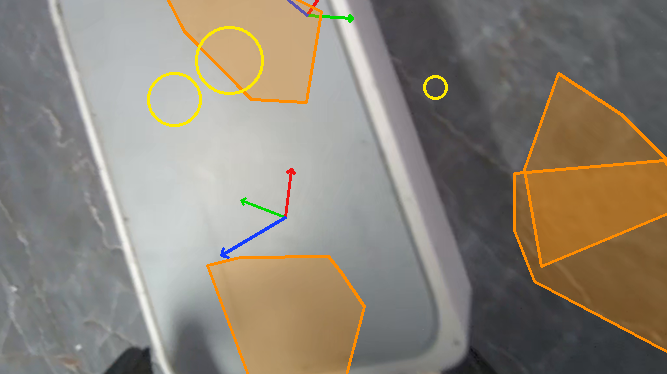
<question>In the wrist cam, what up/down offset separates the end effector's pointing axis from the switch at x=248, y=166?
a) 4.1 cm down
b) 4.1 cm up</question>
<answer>b</answer>
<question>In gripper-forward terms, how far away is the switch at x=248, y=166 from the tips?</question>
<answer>1.2 cm</answer>
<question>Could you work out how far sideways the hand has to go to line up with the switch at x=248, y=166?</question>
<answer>0.9 cm to the left</answer>
